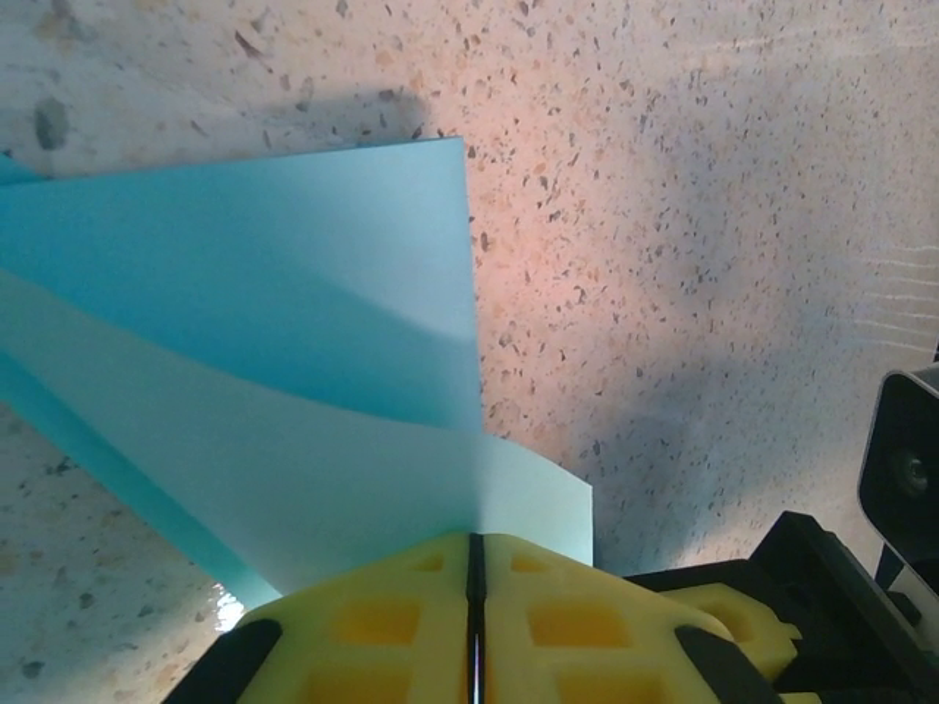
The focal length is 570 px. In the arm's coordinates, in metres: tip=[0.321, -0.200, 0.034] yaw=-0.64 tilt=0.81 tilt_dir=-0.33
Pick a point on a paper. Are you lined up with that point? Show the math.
Paper: pixel (278, 367)
Where the gripper would land if lowered vertically: (397, 512)
Error right in the picture: about -0.022 m
Error up in the picture: about 0.032 m
Picture right, in the arm's axes = (cos(yaw), sin(yaw)) = (cos(-0.64), sin(-0.64)) = (0.802, -0.597)
Picture up, in the arm's axes = (-sin(yaw), cos(yaw)) = (0.597, 0.802)
Move = error right * picture right + error up * picture up = -0.022 * (0.802, -0.597) + 0.032 * (0.597, 0.802) = (0.001, 0.039) m
Target = tip + move = (0.321, -0.200) + (0.001, 0.039) = (0.322, -0.161) m
Length of the move = sqrt(0.001^2 + 0.039^2) = 0.039 m
Lined up (within 0.02 m)? 0.039 >= 0.02, so no
